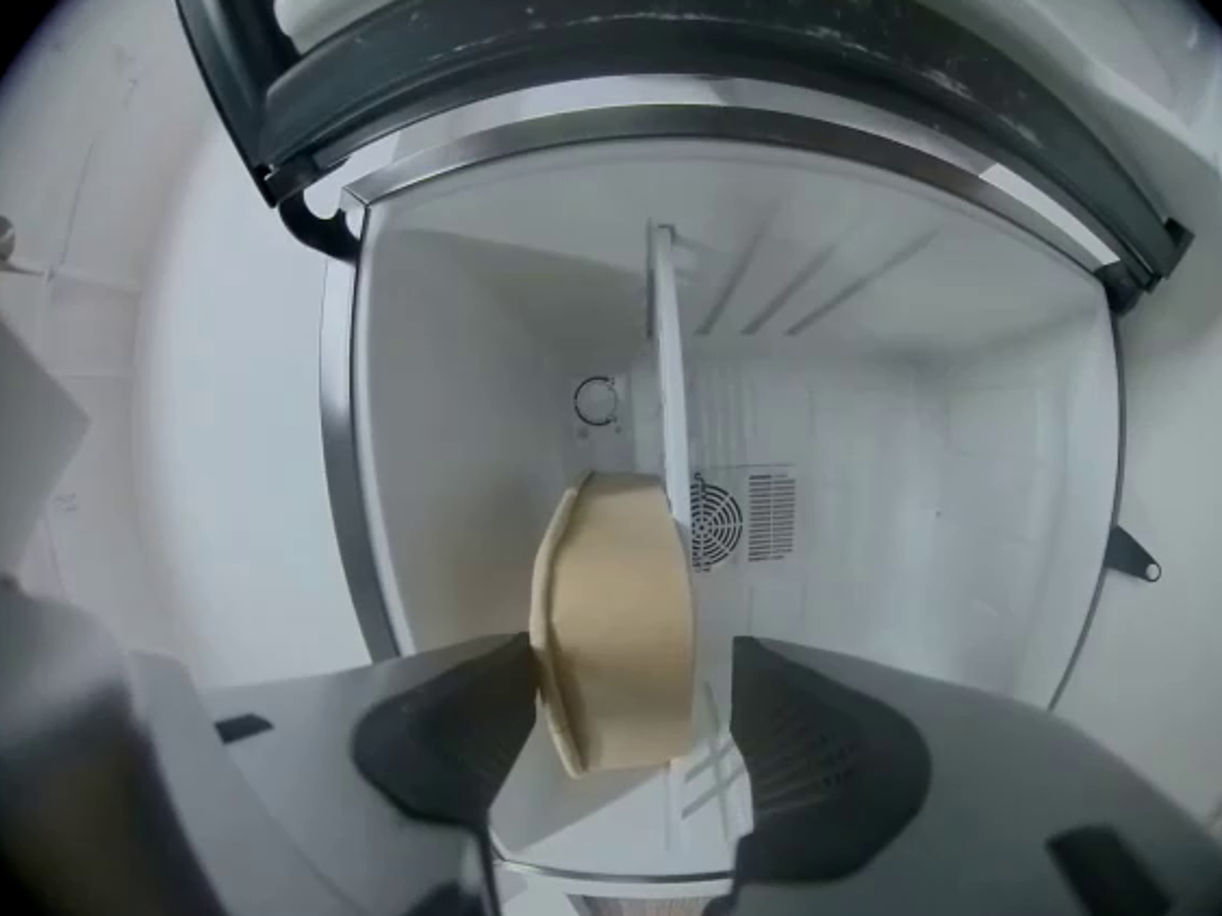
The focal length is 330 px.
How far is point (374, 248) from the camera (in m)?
0.094
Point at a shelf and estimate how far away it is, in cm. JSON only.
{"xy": [671, 372], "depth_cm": 13.1}
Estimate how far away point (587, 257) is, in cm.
14.5
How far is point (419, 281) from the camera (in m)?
0.115
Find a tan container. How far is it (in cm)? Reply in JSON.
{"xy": [615, 621], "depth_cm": 9.0}
